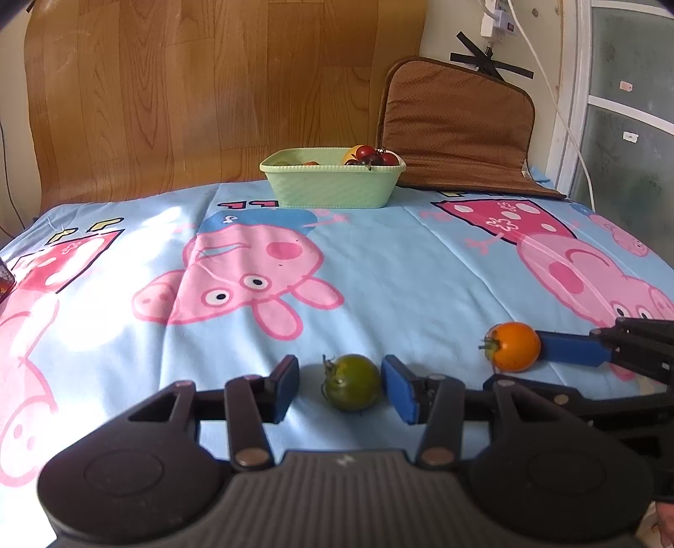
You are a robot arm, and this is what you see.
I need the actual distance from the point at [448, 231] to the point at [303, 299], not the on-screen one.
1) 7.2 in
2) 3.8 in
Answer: 1
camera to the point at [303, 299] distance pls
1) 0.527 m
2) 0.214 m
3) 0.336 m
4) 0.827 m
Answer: 2
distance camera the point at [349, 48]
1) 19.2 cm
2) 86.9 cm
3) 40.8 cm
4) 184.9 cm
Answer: 3
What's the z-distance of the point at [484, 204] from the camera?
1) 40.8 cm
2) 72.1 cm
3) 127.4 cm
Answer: 1
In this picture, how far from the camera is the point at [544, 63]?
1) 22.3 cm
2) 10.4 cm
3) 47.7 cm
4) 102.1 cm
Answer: 3
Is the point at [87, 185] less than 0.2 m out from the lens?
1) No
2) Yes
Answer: 1
